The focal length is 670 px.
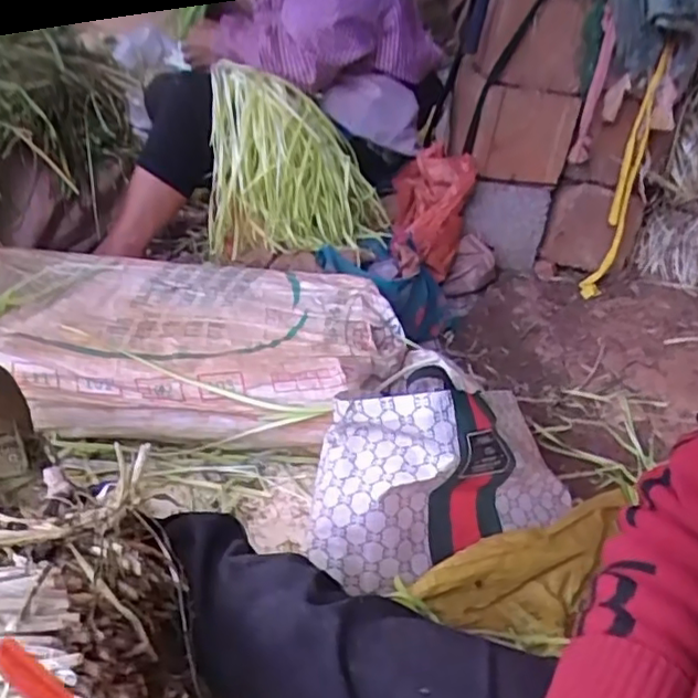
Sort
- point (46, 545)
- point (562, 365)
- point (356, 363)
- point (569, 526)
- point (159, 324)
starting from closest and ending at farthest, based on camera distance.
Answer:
point (46, 545) < point (569, 526) < point (356, 363) < point (159, 324) < point (562, 365)

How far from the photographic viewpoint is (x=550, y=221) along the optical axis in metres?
1.446

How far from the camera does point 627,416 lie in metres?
1.066

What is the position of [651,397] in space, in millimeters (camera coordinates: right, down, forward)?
(491, 78, 1095)

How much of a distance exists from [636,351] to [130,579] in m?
0.997

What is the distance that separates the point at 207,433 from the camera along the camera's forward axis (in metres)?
0.897

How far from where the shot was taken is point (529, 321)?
1334 mm

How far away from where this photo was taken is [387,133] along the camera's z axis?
1.427 meters

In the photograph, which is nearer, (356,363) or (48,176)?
(356,363)

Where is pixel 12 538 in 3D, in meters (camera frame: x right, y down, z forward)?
(-0.235, 0.133, 0.472)

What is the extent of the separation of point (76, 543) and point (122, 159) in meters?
1.198

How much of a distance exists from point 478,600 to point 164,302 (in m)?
0.645

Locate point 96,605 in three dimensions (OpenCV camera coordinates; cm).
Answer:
(-16.2, 16.5, 43.2)

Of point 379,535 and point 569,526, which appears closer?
point 379,535

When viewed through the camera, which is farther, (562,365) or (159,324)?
(562,365)

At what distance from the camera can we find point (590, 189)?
145.6cm

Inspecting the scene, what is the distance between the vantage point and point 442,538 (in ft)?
2.532

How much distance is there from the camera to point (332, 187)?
124.0 centimetres

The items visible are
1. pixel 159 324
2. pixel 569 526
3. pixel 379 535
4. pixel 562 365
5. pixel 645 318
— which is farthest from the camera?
pixel 645 318

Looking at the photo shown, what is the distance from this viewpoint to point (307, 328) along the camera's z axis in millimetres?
995

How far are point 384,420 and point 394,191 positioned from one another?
0.783 m

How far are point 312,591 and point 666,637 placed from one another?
265 millimetres

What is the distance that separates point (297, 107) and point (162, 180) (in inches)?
11.71
